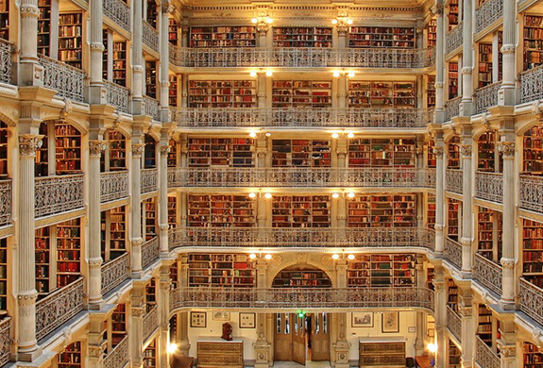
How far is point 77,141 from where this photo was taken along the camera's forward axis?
10.2 meters

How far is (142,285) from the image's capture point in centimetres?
1166

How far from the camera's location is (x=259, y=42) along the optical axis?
16241 millimetres

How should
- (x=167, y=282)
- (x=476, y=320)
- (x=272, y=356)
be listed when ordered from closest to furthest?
(x=476, y=320)
(x=167, y=282)
(x=272, y=356)

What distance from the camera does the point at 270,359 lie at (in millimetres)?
16419

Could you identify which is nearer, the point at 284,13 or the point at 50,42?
the point at 50,42

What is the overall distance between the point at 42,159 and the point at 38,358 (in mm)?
3129

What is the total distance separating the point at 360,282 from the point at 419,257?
1796 millimetres

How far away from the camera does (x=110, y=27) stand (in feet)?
34.1

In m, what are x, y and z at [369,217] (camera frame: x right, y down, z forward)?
(2.76, 0.94, 16.13)

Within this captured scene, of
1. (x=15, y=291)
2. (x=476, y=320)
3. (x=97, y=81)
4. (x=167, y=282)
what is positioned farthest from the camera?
(x=167, y=282)

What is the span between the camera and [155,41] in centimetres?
1352

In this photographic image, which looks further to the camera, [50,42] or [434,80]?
[434,80]

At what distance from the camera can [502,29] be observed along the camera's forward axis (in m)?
9.87

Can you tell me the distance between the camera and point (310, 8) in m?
16.2

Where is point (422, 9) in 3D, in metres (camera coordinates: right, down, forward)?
(4.19, -4.82, 15.91)

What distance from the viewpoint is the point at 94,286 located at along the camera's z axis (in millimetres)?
9512

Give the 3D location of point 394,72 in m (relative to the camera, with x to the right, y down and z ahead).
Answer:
(3.33, -3.02, 15.55)

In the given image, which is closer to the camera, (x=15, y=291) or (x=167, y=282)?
(x=15, y=291)

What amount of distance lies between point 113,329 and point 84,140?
184 inches

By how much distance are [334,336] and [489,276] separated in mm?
6834

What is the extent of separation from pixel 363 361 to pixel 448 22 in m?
9.34

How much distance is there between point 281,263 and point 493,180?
24.0ft
